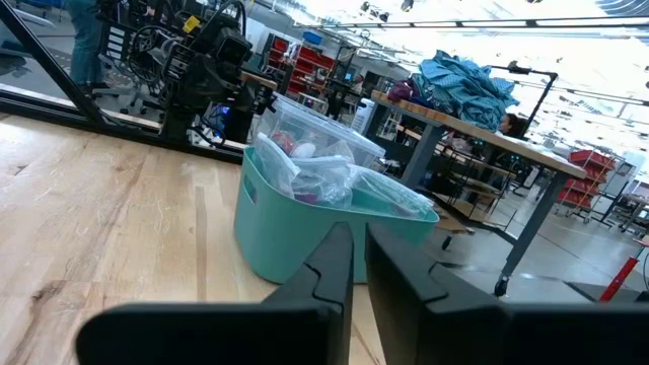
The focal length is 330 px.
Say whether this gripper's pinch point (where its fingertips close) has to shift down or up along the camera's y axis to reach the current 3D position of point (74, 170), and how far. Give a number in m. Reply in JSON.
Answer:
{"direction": "up", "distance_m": 0.033}

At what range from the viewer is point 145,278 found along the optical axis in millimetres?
336

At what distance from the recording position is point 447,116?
1490 millimetres

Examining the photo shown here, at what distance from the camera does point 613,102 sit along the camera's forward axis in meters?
4.360

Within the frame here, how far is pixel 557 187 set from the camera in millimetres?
1649

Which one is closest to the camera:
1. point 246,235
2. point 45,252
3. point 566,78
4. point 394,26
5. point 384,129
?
point 45,252

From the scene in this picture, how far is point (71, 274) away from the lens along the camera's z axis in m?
0.308

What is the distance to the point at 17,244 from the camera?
31.7 centimetres

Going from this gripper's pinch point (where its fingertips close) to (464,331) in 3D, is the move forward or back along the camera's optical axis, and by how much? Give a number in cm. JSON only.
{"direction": "back", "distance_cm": 6.3}

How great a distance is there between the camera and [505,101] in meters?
1.694

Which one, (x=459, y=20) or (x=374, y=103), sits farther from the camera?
(x=459, y=20)

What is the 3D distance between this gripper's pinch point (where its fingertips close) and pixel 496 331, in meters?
0.071

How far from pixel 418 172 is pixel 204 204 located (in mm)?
1305

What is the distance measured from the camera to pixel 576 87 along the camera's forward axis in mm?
4491

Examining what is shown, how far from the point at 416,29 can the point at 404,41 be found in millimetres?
239

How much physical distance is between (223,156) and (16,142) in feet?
1.128

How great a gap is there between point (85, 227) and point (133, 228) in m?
0.049

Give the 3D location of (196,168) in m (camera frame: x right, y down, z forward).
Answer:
(-0.248, -0.023, 0.646)

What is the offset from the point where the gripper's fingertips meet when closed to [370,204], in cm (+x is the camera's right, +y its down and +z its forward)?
(6.4, 1.8, 40.1)

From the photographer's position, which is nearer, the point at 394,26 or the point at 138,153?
the point at 138,153

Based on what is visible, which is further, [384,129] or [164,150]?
[384,129]

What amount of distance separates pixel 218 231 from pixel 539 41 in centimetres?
562.5

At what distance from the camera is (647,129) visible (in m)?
4.302

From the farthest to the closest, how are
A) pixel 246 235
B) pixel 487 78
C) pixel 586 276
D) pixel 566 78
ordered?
1. pixel 566 78
2. pixel 586 276
3. pixel 487 78
4. pixel 246 235

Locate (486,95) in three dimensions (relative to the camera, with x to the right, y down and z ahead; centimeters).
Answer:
(83.2, -43.0, 166.2)

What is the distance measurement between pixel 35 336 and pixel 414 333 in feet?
1.003

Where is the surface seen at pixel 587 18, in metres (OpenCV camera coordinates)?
(3.426, -2.086, 4.213)
